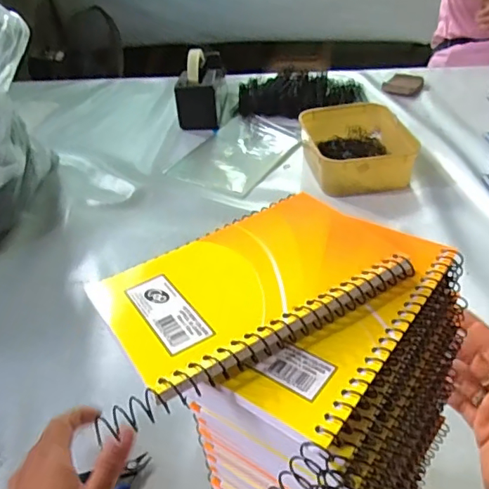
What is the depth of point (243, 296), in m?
0.23
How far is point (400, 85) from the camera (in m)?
1.07
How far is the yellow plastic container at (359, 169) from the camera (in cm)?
84.3
